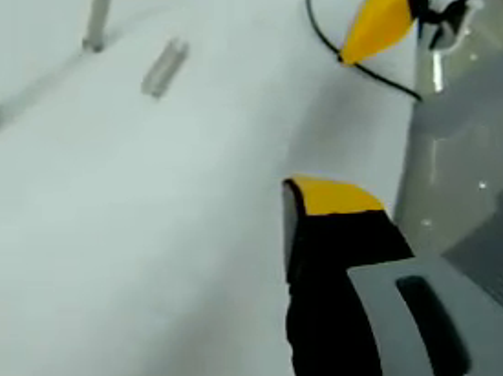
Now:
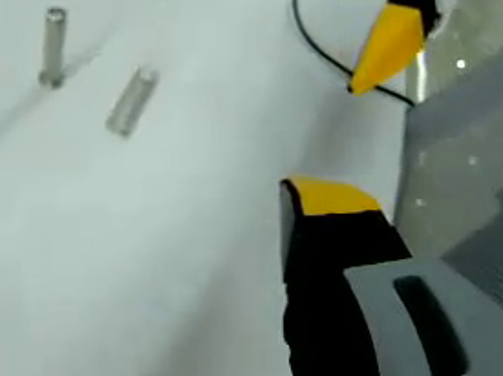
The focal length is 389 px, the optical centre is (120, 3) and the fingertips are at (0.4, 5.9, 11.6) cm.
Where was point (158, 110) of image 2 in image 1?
[186, 80]
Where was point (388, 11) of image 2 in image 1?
out of view
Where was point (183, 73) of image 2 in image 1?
[209, 50]
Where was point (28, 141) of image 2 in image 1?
[70, 97]
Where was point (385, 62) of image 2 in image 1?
[371, 37]
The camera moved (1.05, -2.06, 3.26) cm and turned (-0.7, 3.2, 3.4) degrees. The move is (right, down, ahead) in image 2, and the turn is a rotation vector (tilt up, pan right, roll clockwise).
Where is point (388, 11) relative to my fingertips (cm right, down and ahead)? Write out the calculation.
Match in image 1: out of view, so can't triangulate
Estimated depth ~ 15.0 cm
Right of the camera ~ 12.5 cm
Down from the camera ~ 0.4 cm
From the fingertips = (right, down, depth) - fingertips = (12.5, 0.4, 15.0) - (0.4, 5.9, 11.6) = (12.1, -5.5, 3.4) cm
If I closed now, would that point be between the fingertips? no
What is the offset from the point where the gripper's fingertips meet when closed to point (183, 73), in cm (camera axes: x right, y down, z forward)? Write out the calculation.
Match in image 1: (209, 50)
Lens distortion: small
With the camera's turn undone = (209, 50) rotated by (0.7, -3.2, -3.4) degrees = (189, 40)
Parallax in y = 40 - 73 = -33 px
Pixels from centre = 40 - 3 = 37 px
Depth = (focal length * move down - pixels from centre * move ahead) / parallax = (389 * (-2.06) - 37 * 3.26) / (-33) = (-801.34 - 120.62) / (-33) = -921.96 / (-33) = 27.9 cm
Right of the camera ~ 4.7 cm
Down from the camera ~ 5.2 cm
From the fingertips = (right, down, depth) - fingertips = (4.7, 5.2, 27.9) - (0.4, 5.9, 11.6) = (4.3, -0.7, 16.3) cm
If I closed now, would that point be between the fingertips? no
